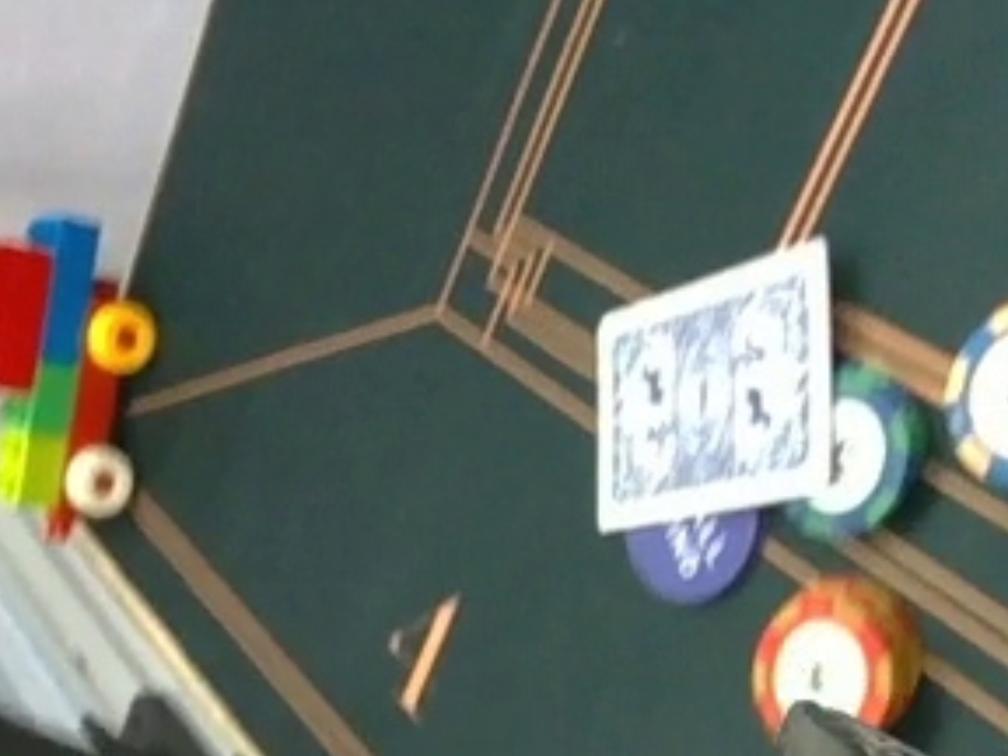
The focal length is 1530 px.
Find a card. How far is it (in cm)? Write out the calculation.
Pixel: (715, 355)
Opposite edges: (711, 277), (717, 511)
Span in the image = √((717 - 711)² + (511 - 277)²) = 234 px
True span ≈ 6.5 cm
Depth = focal length · true span / span in the image = 1530 · 6.5 / 234 = 42.5 cm
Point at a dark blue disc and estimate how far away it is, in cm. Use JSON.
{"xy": [694, 551], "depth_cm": 41.9}
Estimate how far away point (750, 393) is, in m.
0.399
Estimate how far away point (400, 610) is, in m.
0.529
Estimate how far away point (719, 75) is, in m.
0.424
